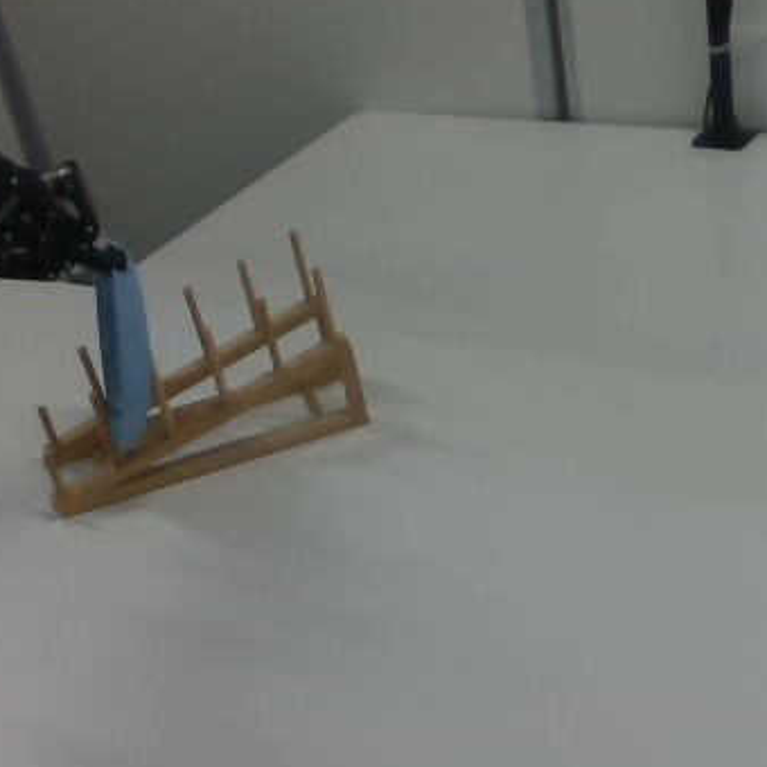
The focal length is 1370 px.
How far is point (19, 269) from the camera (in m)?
1.189
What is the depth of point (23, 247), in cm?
116.7
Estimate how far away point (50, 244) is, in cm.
118.0
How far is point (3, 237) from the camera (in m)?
1.152
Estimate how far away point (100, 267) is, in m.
1.212
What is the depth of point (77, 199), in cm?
115.3
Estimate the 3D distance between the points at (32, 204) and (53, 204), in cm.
1.7
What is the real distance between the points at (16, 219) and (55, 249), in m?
0.042
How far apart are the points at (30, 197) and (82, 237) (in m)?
0.059
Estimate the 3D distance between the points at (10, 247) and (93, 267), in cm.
7.2
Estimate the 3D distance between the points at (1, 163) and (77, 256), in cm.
11.0
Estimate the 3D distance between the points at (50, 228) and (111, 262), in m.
0.066
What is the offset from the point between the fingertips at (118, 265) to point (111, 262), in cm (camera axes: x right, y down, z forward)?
-0.1, 0.0, -1.7
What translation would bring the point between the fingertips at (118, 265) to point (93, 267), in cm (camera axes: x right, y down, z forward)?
-1.6, 0.4, -1.9
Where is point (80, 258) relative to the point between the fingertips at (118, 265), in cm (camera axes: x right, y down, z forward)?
-2.6, -0.3, -2.7
